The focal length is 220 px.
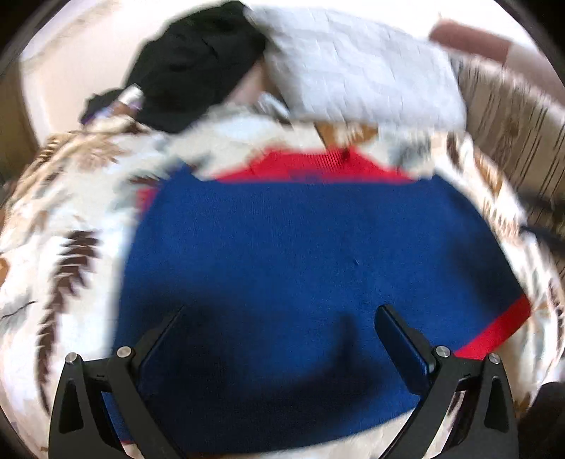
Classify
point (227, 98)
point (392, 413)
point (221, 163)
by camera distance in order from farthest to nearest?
point (227, 98)
point (221, 163)
point (392, 413)

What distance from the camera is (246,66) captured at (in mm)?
363

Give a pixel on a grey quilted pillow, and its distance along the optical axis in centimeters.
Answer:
[360, 66], 29.6 centimeters

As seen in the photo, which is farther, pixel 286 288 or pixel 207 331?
pixel 286 288

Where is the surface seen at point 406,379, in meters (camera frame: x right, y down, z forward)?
(0.051, 0.056, 0.065)

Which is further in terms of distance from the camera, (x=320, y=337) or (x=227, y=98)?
(x=227, y=98)

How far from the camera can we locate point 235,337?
120 millimetres

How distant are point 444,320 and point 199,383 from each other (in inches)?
7.00

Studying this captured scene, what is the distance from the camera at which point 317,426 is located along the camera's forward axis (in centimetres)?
9.0

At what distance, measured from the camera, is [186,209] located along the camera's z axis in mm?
177

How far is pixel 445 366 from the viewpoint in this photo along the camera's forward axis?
51mm

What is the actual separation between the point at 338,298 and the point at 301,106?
12.63 inches

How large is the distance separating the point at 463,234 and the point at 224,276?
0.254m

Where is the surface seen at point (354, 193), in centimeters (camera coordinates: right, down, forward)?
(7.4, -5.1, 21.1)

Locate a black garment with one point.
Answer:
(198,60)

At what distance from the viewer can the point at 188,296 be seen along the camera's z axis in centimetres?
13.1

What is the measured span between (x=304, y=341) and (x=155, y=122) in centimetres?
45.1

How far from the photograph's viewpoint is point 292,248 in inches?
6.35

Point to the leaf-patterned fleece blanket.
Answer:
(71, 219)

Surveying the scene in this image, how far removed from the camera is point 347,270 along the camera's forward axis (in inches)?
5.94
